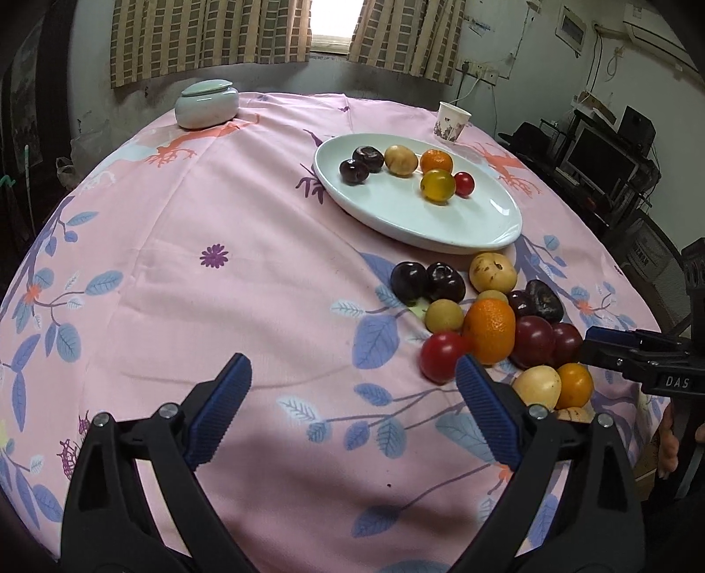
depth check: the spot at <150, 112> vs the spot at <339, 435>, which is farther The spot at <150, 112>
Report the depth value at the paper cup. [centimeters] No need to be exact. Spell it out. It may not be in the frame, in which case answer 'missing'. Forty-six centimetres
Can you see the yellow-green fruit? Yes
If I drew a straight line from the spot at <470, 459> to the spot at <444, 63>, how long would it be, in centimeters? No need to be exact. Spell it out. One hundred twenty-seven centimetres
Is there a tan fruit in this image? Yes
